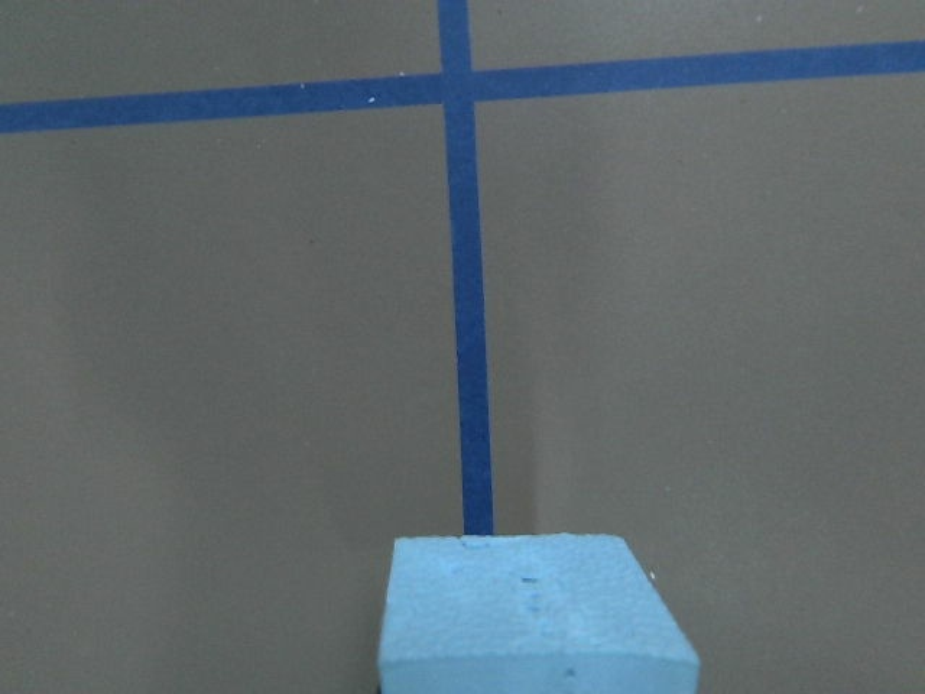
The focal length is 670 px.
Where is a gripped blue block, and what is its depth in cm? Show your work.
Pixel: (522, 613)
Endpoints: (385, 614), (669, 614)
Apparent size = 669 - 385 = 284 px
Actual size ~ 6.2 cm
Distance from the camera = focal length * actual size / apparent size = 670 * 6.2 / 284 = 14.6 cm
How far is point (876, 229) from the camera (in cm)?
21.6
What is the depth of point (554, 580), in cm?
15.8
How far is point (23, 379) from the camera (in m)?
0.227
